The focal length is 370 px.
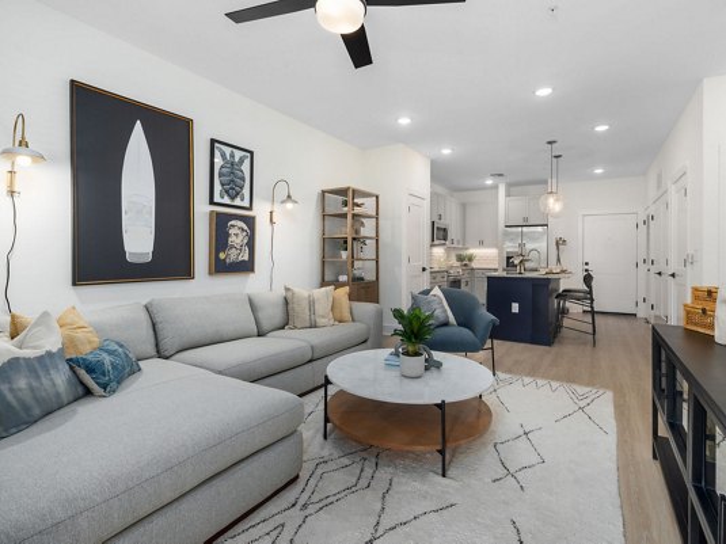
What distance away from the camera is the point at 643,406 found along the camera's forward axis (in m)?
2.77

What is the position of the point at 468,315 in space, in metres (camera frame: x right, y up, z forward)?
(1.07, -0.44, 3.70)

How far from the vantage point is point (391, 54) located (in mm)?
2931

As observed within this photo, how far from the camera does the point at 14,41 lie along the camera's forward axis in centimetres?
231

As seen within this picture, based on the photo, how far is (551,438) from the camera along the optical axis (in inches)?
89.4

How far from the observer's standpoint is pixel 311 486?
6.03ft

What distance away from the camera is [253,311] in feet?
11.3

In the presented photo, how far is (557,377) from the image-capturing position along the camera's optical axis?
3444mm

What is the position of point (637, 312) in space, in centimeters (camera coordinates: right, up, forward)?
(527, -78, 694)

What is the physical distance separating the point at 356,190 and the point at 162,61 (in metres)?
2.35

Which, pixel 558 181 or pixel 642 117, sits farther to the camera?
pixel 558 181

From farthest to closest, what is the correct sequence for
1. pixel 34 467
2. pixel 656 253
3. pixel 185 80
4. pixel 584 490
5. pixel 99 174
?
pixel 656 253 → pixel 185 80 → pixel 99 174 → pixel 584 490 → pixel 34 467

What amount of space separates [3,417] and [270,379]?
4.83 feet

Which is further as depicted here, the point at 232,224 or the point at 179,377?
the point at 232,224

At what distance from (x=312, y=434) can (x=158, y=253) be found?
6.21 ft

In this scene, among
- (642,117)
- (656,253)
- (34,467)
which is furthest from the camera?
(656,253)

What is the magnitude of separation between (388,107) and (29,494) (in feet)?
12.9

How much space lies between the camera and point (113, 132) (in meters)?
2.73

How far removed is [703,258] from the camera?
3181 mm

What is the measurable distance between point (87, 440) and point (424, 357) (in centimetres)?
162

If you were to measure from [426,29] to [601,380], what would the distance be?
334 centimetres

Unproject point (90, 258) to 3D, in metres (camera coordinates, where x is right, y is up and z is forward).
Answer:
(-1.88, 0.09, 2.62)
